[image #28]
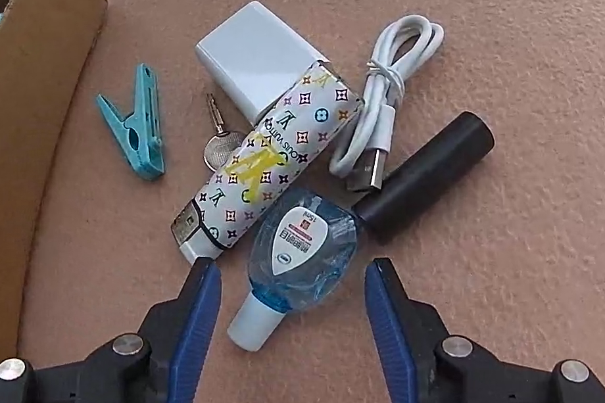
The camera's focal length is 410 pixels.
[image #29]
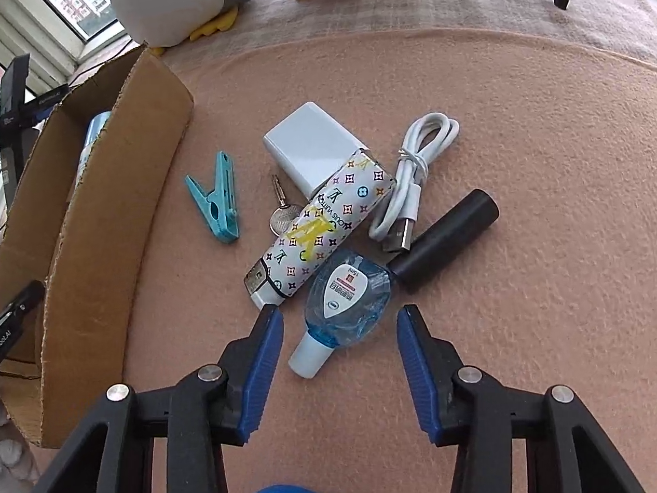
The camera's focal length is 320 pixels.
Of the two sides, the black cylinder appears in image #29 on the right.
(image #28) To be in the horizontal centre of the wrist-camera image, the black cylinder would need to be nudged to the left.
